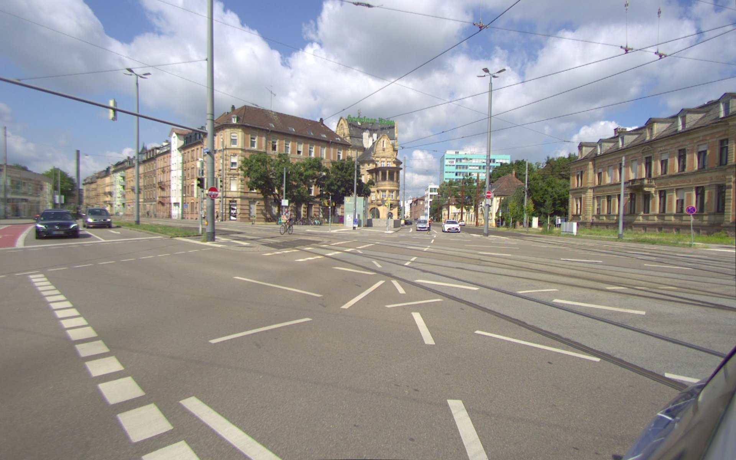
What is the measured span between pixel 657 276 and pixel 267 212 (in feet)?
198

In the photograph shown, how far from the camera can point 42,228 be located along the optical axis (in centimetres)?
1932

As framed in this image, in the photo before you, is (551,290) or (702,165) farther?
(702,165)

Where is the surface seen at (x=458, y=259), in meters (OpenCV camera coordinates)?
(3.59, 1.22, 14.34)

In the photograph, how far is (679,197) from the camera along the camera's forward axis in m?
41.3

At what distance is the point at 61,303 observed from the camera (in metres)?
6.39

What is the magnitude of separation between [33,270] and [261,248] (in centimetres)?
728

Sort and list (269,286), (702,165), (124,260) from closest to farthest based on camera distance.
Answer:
(269,286), (124,260), (702,165)

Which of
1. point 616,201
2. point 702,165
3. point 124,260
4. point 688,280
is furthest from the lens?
point 616,201

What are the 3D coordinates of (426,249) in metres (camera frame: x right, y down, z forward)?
(3.05, 1.10, 18.29)

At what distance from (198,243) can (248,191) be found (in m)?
46.9

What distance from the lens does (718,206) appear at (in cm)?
3627

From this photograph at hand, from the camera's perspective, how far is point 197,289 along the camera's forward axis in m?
7.73

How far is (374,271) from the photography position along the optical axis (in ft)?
34.8

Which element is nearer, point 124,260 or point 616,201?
point 124,260

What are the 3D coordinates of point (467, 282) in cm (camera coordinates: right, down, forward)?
(249, 130, 909)

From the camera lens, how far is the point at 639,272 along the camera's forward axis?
37.7ft

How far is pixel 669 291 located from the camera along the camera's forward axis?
849 centimetres

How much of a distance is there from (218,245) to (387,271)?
9390 mm

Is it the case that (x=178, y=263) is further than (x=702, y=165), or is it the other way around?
(x=702, y=165)

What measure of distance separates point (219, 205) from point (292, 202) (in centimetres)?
1284

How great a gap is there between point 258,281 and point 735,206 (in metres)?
43.3

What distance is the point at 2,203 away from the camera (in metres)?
54.1
